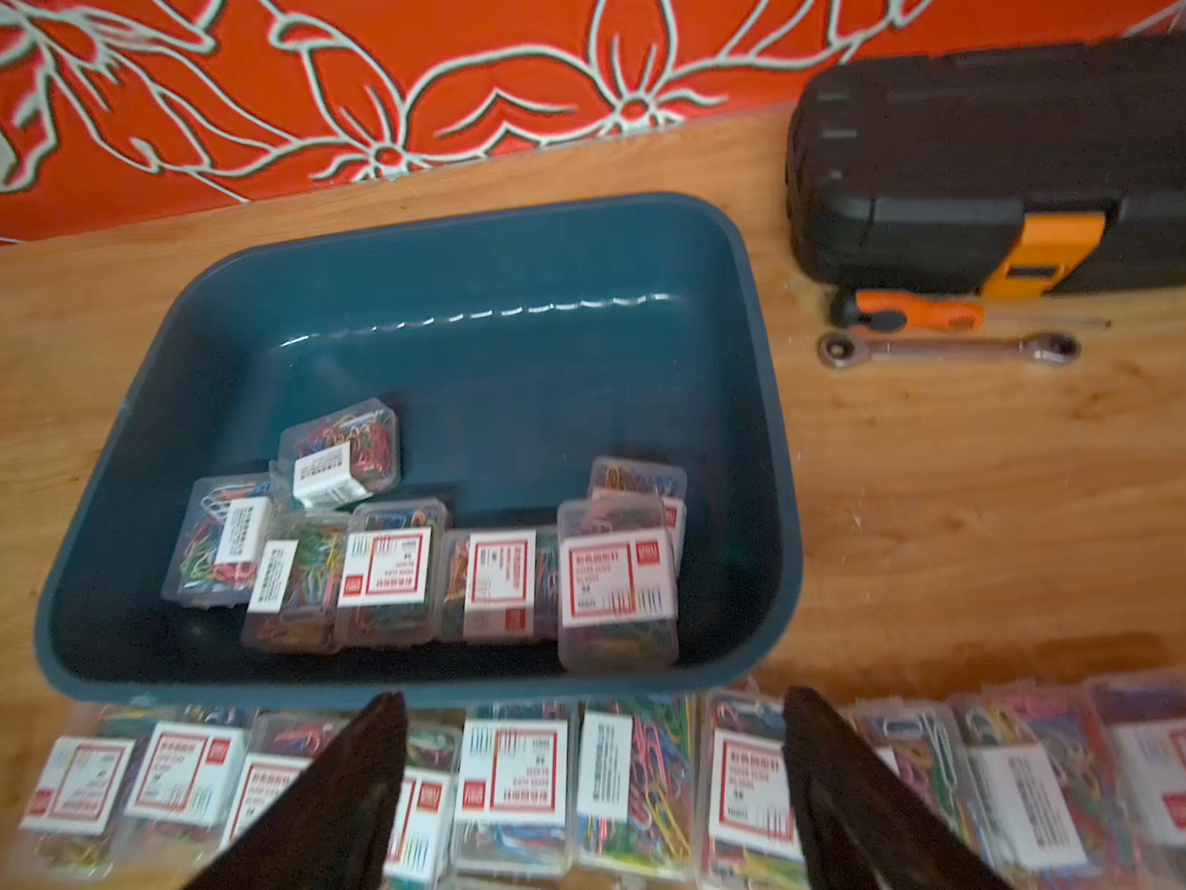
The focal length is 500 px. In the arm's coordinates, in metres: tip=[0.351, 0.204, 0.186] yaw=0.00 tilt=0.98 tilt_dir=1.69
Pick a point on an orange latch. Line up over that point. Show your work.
Orange latch: pixel (1056, 247)
Going straight down, the gripper lands at: (657, 725)
Error right in the image ≈ 0.226 m
Error up in the image ≈ 0.211 m
Image right, in the arm's axes = (cos(yaw), sin(yaw)) = (cos(0.00), sin(0.00)) = (1.000, 0.000)
Image up, in the arm's axes = (-sin(yaw), cos(yaw)) = (0.000, 1.000)
Move = error right * image right + error up * image up = 0.226 * (1.000, 0.000) + 0.211 * (0.000, 1.000) = (0.226, 0.211) m
Target = tip + move = (0.351, 0.204) + (0.226, 0.211) = (0.577, 0.415) m
Distance to move = sqrt(0.226^2 + 0.211^2) = 0.309 m
Lined up before the move (within 0.02 m)? 0.309 >= 0.02, so no
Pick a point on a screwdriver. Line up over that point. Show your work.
Screwdriver: pixel (909, 308)
Going straight down, the gripper lands at: (657, 725)
Error right in the image ≈ 0.159 m
Error up in the image ≈ 0.203 m
Image right, in the arm's axes = (cos(yaw), sin(yaw)) = (cos(0.00), sin(0.00)) = (1.000, 0.000)
Image up, in the arm's axes = (-sin(yaw), cos(yaw)) = (0.000, 1.000)
Move = error right * image right + error up * image up = 0.159 * (1.000, 0.000) + 0.203 * (0.000, 1.000) = (0.159, 0.203) m
Target = tip + move = (0.351, 0.204) + (0.159, 0.203) = (0.510, 0.407) m
Distance to move = sqrt(0.159^2 + 0.203^2) = 0.258 m
Lined up before the move (within 0.02 m)? 0.258 >= 0.02, so no
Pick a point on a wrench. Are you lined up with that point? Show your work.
Wrench: pixel (949, 347)
Going straight down, the gripper lands at: (657, 725)
Error right in the image ≈ 0.183 m
Error up in the image ≈ 0.188 m
Image right, in the arm's axes = (cos(yaw), sin(yaw)) = (cos(0.00), sin(0.00)) = (1.000, 0.000)
Image up, in the arm's axes = (-sin(yaw), cos(yaw)) = (0.000, 1.000)
Move = error right * image right + error up * image up = 0.183 * (1.000, 0.000) + 0.188 * (0.000, 1.000) = (0.183, 0.188) m
Target = tip + move = (0.351, 0.204) + (0.183, 0.188) = (0.534, 0.392) m
Distance to move = sqrt(0.183^2 + 0.188^2) = 0.262 m
Lined up (within 0.02 m)? 0.262 >= 0.02, so no
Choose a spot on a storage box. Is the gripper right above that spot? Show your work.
Storage box: pixel (486, 363)
Going straight down, the gripper lands at: (657, 725)
Error right in the image ≈ -0.108 m
Error up in the image ≈ 0.203 m
Image right, in the arm's axes = (cos(yaw), sin(yaw)) = (cos(0.00), sin(0.00)) = (1.000, 0.000)
Image up, in the arm's axes = (-sin(yaw), cos(yaw)) = (0.000, 1.000)
Move = error right * image right + error up * image up = -0.108 * (1.000, 0.000) + 0.203 * (0.000, 1.000) = (-0.108, 0.203) m
Target = tip + move = (0.351, 0.204) + (-0.108, 0.203) = (0.243, 0.407) m
Distance to move = sqrt((-0.108)^2 + 0.203^2) = 0.230 m
Lined up (within 0.02 m)? 0.230 >= 0.02, so no
